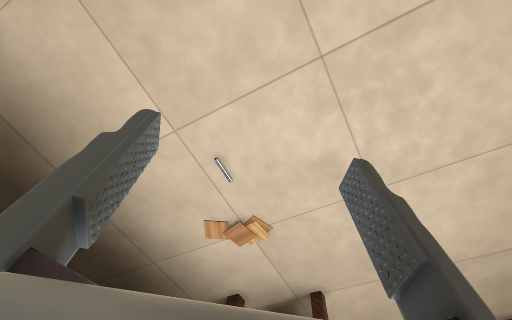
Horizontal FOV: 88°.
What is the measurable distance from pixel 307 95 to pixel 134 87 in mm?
516

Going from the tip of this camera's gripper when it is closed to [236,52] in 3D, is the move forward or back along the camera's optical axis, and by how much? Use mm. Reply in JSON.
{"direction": "forward", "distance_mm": 580}

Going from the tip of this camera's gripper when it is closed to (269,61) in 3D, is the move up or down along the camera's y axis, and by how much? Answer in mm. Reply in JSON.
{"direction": "up", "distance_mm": 268}

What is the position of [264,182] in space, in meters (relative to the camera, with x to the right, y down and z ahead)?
(0.030, 0.080, 0.946)

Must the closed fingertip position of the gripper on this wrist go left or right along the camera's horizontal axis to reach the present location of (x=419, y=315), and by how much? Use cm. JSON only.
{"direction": "right", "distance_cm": 5.3}

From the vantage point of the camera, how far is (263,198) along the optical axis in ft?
3.230

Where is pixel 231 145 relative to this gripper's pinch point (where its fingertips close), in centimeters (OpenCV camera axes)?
(-8.1, -4.4, 73.2)

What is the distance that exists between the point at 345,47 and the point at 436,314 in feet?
2.403

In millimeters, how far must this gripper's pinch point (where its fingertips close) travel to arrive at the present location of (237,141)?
727

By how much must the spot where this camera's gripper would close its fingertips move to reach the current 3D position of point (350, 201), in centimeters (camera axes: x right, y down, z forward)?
(4.9, 2.5, -0.6)

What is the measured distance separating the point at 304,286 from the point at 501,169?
882mm

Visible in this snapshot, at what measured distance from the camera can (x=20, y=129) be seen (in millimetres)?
901

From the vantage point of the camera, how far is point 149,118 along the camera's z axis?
0.411 feet

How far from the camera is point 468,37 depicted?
671 mm

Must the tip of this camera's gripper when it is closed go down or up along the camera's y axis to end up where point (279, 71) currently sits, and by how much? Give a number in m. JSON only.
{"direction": "up", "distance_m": 0.244}

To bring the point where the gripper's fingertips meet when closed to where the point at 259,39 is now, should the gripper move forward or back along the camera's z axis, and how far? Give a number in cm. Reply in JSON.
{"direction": "forward", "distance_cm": 56.0}

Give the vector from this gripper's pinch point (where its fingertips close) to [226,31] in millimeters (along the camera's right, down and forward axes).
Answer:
(-78, -335, 555)

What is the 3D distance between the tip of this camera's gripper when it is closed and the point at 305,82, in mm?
662

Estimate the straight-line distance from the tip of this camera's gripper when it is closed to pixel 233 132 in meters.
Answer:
0.715

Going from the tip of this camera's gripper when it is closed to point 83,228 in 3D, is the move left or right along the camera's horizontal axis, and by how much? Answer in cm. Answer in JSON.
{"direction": "left", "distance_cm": 5.2}
